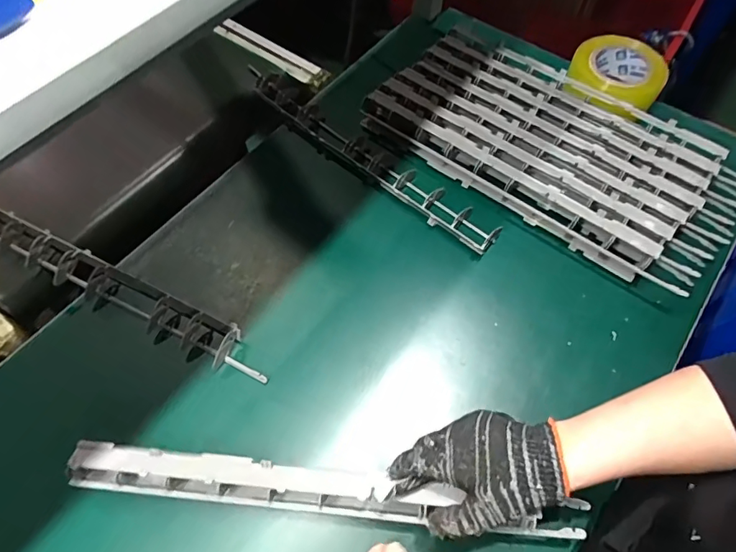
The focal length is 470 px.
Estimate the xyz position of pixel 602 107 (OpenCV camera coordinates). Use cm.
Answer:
(31.8, -22.8, 63.4)

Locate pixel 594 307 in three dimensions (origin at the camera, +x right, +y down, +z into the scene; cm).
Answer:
(26.9, 3.7, 55.4)

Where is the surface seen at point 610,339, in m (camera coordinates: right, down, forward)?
(0.277, 0.072, 0.532)

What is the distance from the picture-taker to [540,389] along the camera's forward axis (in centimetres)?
52.0

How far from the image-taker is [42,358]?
1.664ft

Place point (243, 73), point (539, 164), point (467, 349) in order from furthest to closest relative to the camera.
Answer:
point (243, 73) > point (539, 164) > point (467, 349)

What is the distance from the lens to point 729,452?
0.324 metres

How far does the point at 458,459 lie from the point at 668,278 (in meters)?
0.352

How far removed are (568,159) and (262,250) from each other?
0.407 meters

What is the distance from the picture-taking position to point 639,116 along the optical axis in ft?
2.066

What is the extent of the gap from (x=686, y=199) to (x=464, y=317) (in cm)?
30.9

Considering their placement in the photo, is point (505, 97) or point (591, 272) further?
point (505, 97)

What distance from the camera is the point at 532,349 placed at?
21.03 inches

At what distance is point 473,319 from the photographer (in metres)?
0.543

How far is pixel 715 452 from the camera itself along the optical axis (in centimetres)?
32.8

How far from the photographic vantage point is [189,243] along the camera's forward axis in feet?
1.973

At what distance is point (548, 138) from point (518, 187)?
8.3 cm

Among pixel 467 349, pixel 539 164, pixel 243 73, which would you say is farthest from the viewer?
pixel 243 73

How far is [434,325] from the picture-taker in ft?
1.776

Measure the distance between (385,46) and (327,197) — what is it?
12.27 inches

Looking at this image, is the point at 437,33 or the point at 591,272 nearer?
the point at 591,272

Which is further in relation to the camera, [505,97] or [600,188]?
[505,97]

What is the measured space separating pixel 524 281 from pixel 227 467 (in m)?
0.386
